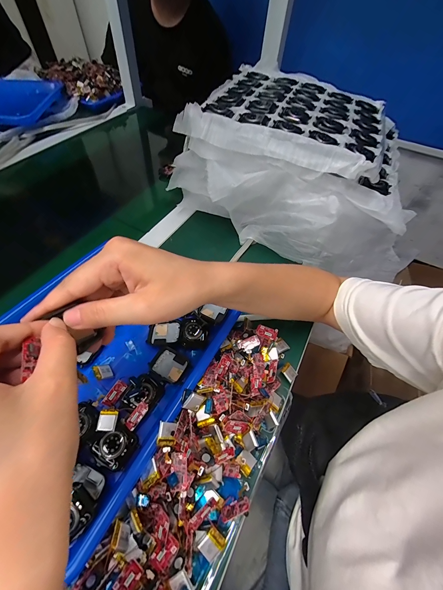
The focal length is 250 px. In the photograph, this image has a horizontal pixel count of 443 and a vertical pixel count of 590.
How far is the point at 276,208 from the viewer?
41.2 centimetres

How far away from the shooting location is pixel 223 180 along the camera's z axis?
0.385 metres

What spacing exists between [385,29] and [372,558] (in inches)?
35.05

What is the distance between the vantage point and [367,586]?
0.593 ft

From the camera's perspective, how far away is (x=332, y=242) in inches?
15.30

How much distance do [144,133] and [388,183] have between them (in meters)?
0.798

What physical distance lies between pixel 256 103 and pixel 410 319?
38.4 cm

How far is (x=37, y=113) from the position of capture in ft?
2.251

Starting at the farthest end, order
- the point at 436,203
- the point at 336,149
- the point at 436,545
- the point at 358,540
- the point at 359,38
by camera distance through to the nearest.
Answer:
1. the point at 436,203
2. the point at 359,38
3. the point at 336,149
4. the point at 358,540
5. the point at 436,545

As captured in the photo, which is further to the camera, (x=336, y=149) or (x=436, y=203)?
(x=436, y=203)

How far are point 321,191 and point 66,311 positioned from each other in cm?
36.4

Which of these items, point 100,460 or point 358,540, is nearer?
point 358,540

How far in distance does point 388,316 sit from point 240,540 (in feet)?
1.148

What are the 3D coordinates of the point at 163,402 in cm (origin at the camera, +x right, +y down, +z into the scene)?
(-6.7, 12.4, 28.8)

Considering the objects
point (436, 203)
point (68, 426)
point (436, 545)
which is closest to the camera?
point (68, 426)

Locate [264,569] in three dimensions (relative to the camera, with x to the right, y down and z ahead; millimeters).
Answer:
(56, 355, 324)

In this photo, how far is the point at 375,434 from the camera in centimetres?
25.8

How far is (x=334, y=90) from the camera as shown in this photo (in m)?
0.441

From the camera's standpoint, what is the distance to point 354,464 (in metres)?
0.262

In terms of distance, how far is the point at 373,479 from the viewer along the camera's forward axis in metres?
0.231

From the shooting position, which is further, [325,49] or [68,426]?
[325,49]

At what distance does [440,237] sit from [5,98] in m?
1.594

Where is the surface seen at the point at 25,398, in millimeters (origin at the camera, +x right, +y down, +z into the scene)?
(-93, 49, 119)
